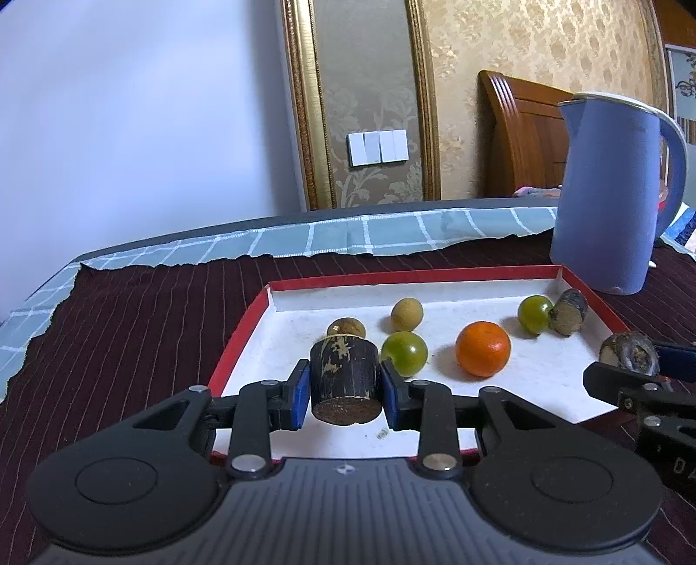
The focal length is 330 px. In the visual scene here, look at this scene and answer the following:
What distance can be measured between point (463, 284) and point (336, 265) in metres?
0.166

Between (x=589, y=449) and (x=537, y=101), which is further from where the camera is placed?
(x=537, y=101)

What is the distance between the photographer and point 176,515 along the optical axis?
0.041m

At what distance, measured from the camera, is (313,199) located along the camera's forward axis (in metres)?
0.828

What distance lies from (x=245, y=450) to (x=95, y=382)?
11.73 inches

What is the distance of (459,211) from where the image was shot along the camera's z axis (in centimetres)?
53.7

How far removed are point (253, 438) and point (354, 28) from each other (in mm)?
939

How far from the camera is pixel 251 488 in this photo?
0.052m

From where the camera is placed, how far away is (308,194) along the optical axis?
81.9cm

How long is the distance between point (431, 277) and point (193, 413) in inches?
10.43

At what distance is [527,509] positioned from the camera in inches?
1.62

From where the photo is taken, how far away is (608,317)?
0.217 m

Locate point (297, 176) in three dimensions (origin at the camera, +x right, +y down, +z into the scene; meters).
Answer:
(-0.130, -0.308, 0.855)

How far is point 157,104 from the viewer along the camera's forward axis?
67.4 centimetres

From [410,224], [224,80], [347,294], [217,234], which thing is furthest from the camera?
[224,80]

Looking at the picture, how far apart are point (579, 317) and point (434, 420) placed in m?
0.233

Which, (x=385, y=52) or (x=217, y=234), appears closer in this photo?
(x=217, y=234)

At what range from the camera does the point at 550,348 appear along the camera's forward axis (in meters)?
0.236

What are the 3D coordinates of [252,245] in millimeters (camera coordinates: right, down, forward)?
(-147, -69, 505)

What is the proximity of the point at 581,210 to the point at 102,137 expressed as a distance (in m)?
1.077

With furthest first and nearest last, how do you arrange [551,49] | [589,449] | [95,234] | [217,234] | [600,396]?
1. [551,49]
2. [95,234]
3. [217,234]
4. [600,396]
5. [589,449]

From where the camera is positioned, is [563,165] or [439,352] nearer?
[439,352]

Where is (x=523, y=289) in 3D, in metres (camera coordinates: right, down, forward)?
(0.187, 0.001, 0.304)
